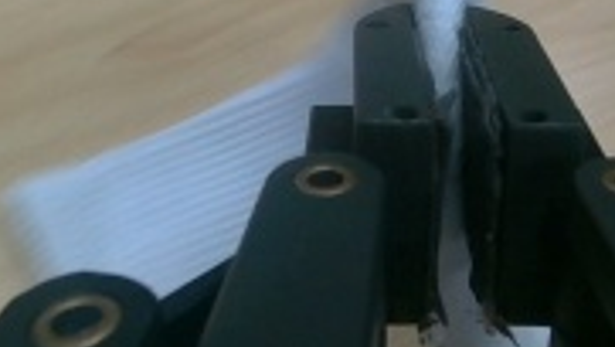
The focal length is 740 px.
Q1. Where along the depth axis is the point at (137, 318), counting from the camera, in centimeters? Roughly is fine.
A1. 6 centimeters.

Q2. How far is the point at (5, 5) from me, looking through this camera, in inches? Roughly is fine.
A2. 9 inches.

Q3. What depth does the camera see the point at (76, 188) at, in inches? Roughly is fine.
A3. 9 inches.

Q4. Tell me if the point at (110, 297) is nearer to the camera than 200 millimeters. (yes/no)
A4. Yes.

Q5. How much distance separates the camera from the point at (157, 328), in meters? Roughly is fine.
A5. 0.07 meters.

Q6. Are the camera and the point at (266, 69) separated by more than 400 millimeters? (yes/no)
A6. No.

